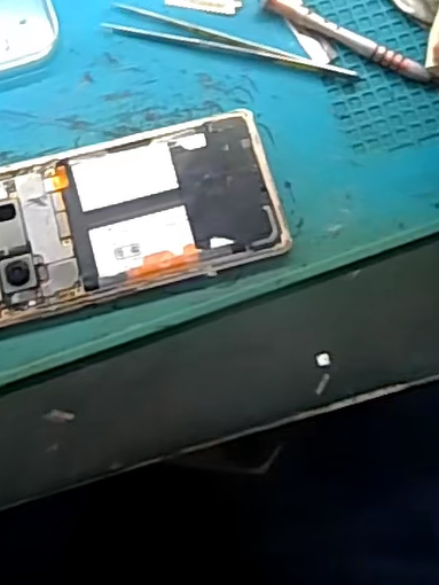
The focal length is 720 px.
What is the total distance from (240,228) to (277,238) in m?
0.02

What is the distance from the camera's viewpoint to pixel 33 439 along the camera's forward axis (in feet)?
1.09

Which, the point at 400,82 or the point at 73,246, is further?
the point at 400,82

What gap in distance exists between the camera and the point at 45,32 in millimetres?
352

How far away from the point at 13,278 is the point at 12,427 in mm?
66

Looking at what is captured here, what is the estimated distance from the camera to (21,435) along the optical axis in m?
0.33

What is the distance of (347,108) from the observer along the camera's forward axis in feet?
1.19

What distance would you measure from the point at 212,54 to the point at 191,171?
0.07 meters

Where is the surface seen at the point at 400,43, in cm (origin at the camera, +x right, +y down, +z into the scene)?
(9.5, -13.1, 37.2)

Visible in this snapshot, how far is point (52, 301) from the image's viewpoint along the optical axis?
33.4cm

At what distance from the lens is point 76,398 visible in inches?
13.28

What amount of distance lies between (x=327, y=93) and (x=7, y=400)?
216 millimetres

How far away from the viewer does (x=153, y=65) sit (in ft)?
1.17

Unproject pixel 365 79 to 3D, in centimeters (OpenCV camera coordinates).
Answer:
(7.5, -11.0, 36.6)

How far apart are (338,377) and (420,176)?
0.353ft

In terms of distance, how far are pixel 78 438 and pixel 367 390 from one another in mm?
134

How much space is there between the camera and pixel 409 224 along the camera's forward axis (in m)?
0.36

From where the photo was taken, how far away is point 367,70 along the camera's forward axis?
367 millimetres

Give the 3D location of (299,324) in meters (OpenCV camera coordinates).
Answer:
(0.037, 0.013, 0.353)
